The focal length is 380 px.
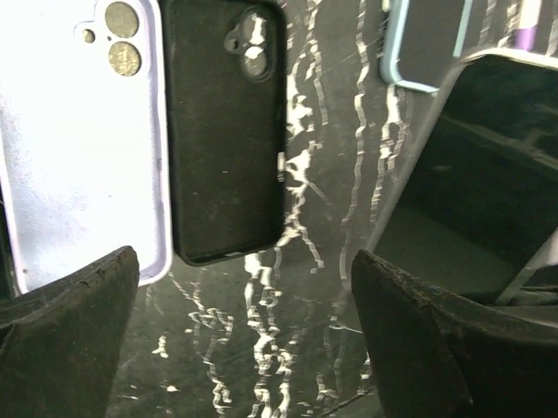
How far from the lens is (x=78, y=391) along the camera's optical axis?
3.66 inches

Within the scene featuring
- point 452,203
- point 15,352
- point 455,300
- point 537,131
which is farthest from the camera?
point 452,203

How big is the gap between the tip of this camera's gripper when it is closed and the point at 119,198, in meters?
0.086

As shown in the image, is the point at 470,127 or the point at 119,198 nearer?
the point at 470,127

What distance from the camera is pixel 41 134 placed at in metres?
0.164

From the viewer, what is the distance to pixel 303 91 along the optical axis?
250 millimetres

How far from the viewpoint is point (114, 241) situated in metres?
0.196

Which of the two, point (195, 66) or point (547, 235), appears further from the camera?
point (195, 66)

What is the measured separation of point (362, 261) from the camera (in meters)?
0.138

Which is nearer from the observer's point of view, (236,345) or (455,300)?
(455,300)

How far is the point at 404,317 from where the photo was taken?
0.330ft

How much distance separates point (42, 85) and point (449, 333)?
7.14 inches

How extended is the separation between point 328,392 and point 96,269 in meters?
0.299

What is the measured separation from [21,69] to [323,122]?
181 mm

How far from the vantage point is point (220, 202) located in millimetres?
232

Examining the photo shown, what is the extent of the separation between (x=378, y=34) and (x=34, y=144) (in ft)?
0.773

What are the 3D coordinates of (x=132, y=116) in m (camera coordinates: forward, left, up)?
(0.187, 0.074, 0.047)

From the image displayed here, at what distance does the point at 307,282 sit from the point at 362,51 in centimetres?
17.4

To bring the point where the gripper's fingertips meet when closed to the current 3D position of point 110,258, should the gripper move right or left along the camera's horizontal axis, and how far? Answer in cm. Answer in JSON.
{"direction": "left", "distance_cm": 4.3}

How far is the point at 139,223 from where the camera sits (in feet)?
0.661

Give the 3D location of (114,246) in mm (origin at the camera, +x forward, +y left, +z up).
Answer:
(196, 89, -20)

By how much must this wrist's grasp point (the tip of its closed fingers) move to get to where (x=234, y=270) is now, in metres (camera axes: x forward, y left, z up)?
(0.103, 0.016, -0.022)

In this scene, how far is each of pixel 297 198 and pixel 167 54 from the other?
0.128 metres

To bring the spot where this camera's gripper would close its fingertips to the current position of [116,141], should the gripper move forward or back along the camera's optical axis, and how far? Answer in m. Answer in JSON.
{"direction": "forward", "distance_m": 0.036}

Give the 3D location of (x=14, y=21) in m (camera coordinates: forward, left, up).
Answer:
(0.149, 0.111, 0.079)

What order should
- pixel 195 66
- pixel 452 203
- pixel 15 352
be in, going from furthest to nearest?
pixel 195 66, pixel 452 203, pixel 15 352

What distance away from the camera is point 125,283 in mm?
129
